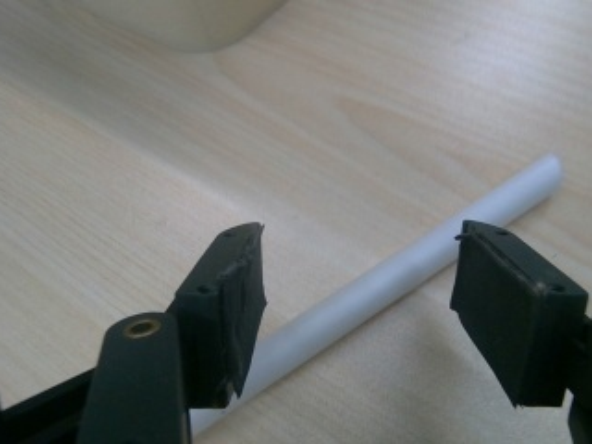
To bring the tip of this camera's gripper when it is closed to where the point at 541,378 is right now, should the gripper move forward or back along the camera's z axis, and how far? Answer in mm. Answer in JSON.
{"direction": "back", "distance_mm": 44}

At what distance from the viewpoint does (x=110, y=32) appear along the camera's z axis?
201mm

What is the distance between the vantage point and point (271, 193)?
0.149 meters

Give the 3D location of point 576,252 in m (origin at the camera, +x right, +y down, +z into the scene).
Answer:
(0.093, 0.010, 0.127)

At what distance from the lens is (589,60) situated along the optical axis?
16.6 centimetres

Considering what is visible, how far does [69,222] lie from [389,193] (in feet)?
0.382

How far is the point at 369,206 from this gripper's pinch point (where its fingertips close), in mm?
34

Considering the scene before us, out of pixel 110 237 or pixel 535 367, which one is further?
pixel 110 237

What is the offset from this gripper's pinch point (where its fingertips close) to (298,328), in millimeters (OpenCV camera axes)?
(-16, 25, 9)

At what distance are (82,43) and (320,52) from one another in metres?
0.115

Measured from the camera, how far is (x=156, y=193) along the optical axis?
0.503ft

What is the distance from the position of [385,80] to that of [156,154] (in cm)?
10.0

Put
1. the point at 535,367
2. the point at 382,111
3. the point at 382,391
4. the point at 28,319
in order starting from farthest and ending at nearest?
the point at 382,111 > the point at 28,319 > the point at 382,391 > the point at 535,367

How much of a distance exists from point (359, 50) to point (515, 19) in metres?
0.077

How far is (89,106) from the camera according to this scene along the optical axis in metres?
0.178

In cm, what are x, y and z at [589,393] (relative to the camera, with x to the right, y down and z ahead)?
(4.7, 2.7, 6.1)

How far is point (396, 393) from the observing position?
0.113 m

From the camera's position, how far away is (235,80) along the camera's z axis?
0.178 m

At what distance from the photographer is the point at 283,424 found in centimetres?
11.3

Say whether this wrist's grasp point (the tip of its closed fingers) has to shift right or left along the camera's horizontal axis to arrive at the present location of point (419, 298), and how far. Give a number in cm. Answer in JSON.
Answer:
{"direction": "right", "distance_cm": 2.3}

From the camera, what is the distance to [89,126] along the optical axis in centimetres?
17.2

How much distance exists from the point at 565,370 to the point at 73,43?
232mm

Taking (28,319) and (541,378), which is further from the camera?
(28,319)

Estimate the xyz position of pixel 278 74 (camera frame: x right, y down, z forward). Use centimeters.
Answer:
(-0.7, -6.5, 17.7)

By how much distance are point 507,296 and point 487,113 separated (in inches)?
4.27

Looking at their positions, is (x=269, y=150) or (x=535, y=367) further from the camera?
(x=269, y=150)

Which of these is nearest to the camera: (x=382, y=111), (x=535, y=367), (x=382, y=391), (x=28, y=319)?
(x=535, y=367)
